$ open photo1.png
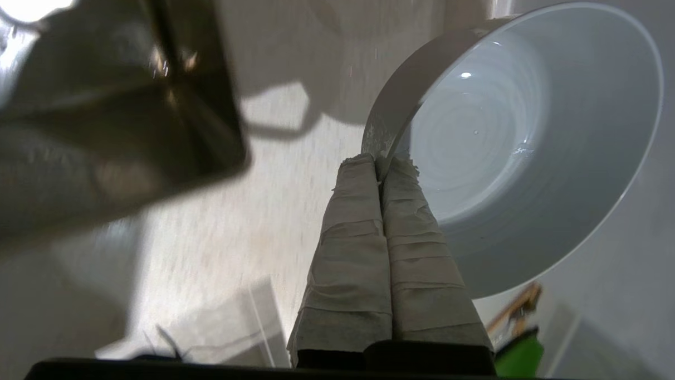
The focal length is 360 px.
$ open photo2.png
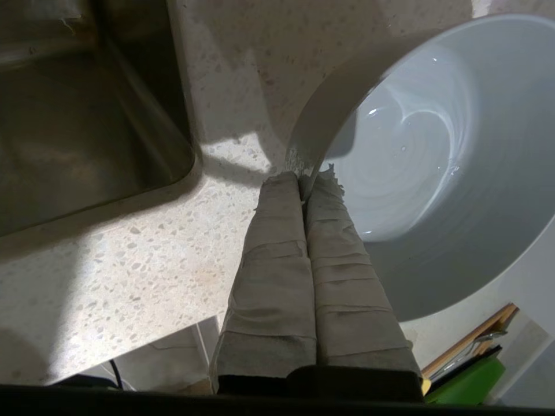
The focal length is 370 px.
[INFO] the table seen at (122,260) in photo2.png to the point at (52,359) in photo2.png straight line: 7.4 centimeters.
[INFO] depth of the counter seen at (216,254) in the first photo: 26.8 centimeters.
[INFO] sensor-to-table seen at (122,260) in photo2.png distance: 18.6 centimeters.
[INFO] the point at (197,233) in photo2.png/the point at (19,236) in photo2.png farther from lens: The point at (197,233) in photo2.png.
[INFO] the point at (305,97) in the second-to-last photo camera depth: 26.1 centimeters.
